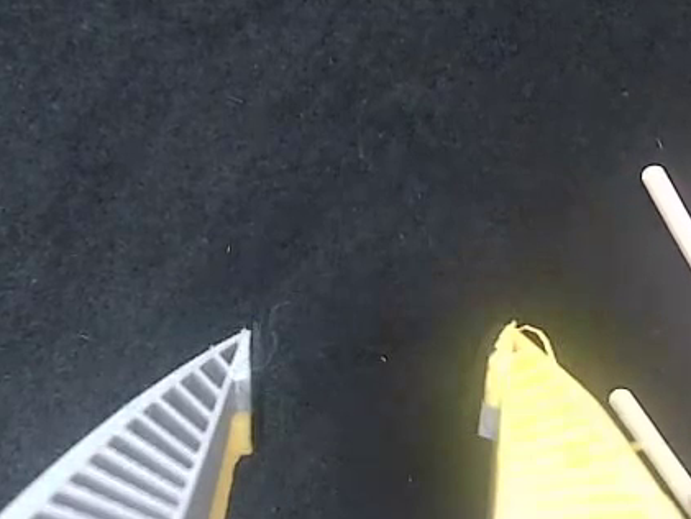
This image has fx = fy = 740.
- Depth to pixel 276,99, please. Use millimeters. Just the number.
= 178
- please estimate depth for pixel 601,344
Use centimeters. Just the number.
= 18.5
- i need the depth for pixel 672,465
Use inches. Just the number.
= 7.3
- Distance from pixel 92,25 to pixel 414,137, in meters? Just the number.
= 0.081
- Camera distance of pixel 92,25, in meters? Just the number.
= 0.174
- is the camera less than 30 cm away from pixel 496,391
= Yes.
